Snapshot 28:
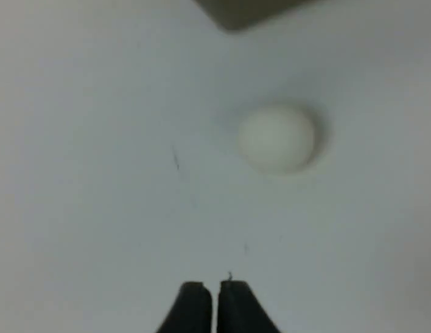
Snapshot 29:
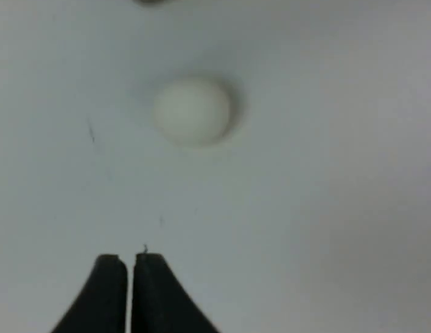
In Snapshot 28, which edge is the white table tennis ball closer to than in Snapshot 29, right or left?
right
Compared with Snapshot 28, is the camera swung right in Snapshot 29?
yes
